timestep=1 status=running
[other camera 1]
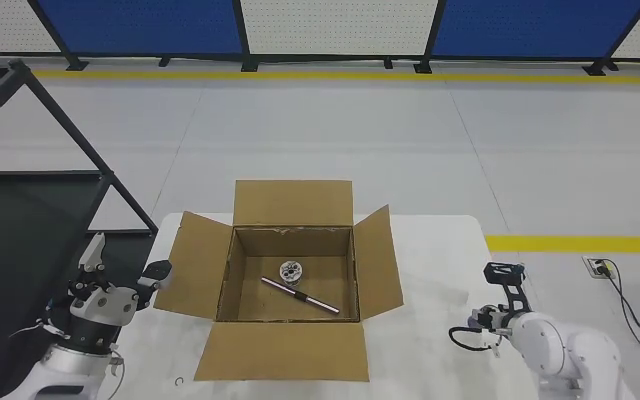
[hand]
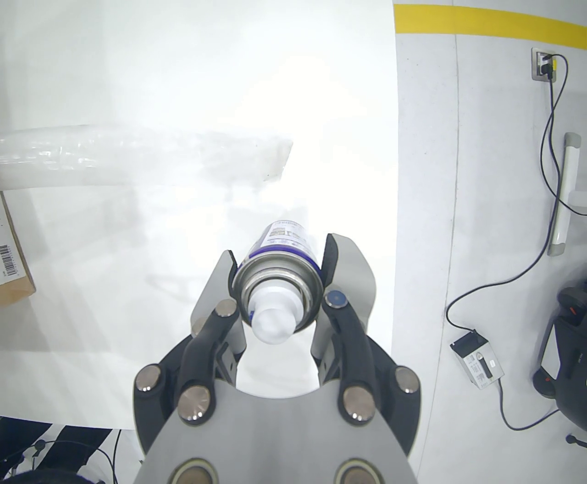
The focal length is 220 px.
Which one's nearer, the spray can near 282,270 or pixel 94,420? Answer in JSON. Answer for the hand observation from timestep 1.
{"value": "spray can near 282,270"}
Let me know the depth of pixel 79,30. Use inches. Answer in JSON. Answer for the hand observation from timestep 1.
{"value_in": 6.8}
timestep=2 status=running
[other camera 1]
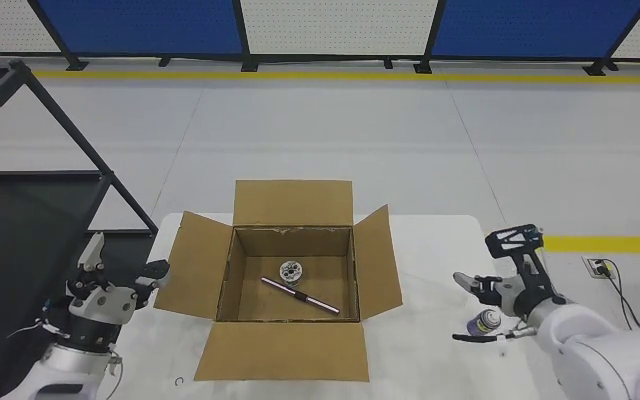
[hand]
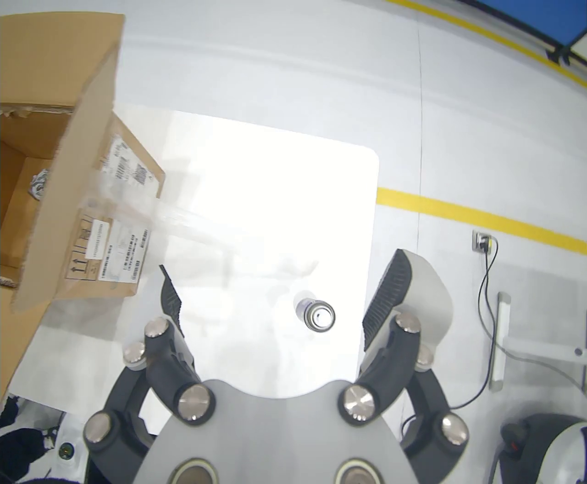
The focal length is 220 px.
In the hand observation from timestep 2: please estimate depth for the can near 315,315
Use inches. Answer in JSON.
{"value_in": 11.7}
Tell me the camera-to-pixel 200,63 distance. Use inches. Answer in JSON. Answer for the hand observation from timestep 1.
{"value_in": 7.2}
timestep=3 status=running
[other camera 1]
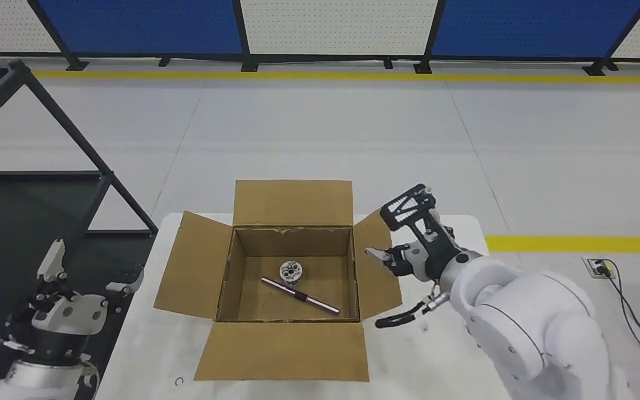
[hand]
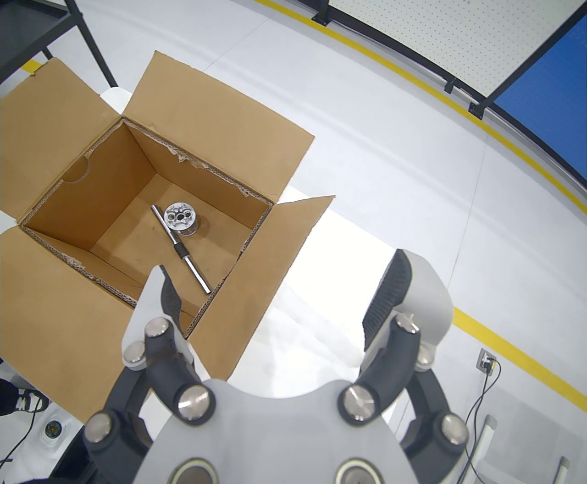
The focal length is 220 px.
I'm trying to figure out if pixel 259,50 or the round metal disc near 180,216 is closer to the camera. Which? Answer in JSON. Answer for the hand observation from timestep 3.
{"value": "round metal disc near 180,216"}
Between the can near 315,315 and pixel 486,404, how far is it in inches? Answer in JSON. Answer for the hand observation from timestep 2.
{"value_in": 49.3}
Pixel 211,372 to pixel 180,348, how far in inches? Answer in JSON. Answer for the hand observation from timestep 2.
{"value_in": 13.8}
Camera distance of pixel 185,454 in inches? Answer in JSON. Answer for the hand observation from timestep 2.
{"value_in": 1.9}
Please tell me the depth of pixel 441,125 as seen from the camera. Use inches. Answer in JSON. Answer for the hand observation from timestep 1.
{"value_in": 29.8}
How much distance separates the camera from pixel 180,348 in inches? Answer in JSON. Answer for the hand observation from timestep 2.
{"value_in": 3.1}
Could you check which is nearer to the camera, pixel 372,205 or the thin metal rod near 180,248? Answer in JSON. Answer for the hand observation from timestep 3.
{"value": "thin metal rod near 180,248"}
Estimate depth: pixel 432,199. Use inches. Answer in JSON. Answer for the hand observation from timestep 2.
{"value_in": 46.6}
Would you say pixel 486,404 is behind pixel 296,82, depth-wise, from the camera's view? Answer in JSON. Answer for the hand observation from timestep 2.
{"value": false}
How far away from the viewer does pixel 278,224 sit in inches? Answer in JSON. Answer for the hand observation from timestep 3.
{"value_in": 11.9}
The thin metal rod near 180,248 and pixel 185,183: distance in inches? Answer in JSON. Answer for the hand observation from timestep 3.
{"value_in": 5.4}
